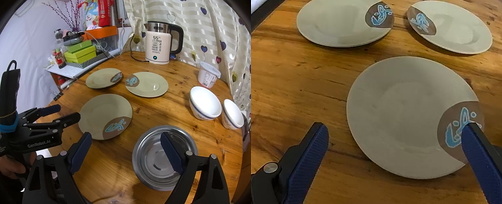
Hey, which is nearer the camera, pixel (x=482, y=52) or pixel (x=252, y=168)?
Of pixel (x=482, y=52) and pixel (x=252, y=168), the shallower in depth is pixel (x=252, y=168).

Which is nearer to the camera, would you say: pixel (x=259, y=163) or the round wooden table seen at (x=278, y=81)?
Of pixel (x=259, y=163) and the round wooden table seen at (x=278, y=81), the one in front from the camera's view is pixel (x=259, y=163).

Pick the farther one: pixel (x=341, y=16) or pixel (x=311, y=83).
Comparing pixel (x=311, y=83) and pixel (x=341, y=16), the more distant object is pixel (x=341, y=16).

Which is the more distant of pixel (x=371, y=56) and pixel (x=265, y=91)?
Comparing pixel (x=265, y=91) and pixel (x=371, y=56), the more distant object is pixel (x=371, y=56).

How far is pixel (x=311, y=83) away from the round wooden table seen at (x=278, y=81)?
As the crow flies, pixel (x=311, y=83) to the round wooden table seen at (x=278, y=81) is 0.045 metres.

